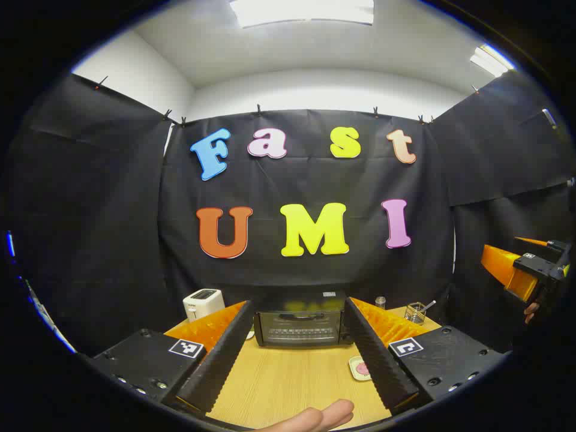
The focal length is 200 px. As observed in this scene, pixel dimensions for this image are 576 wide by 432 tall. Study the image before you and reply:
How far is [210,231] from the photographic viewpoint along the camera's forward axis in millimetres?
939

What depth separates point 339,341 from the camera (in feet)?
1.654

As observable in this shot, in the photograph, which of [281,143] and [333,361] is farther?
[281,143]

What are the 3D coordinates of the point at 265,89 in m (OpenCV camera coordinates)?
(-0.228, -1.322, 1.403)

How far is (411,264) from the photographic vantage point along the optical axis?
2.791ft

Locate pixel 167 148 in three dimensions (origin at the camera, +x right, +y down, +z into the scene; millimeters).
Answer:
(-787, -497, 997)

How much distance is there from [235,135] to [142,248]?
900mm

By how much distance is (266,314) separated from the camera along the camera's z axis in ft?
1.745

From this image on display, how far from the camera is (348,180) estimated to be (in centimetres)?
97.8

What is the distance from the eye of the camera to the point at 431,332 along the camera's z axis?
59 mm

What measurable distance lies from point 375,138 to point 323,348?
48.99 inches

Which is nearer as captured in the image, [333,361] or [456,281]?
[333,361]

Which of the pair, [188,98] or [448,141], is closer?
[448,141]

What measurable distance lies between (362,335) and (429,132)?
1.496m

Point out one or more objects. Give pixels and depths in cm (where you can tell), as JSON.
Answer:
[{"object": "small plate", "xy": [360, 368]}, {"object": "electric oven", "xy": [302, 327], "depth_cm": 53.9}, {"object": "bench", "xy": [289, 390]}]

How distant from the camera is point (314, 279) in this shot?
34.54 inches

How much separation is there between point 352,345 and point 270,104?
1.587 meters

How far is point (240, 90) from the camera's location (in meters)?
1.405
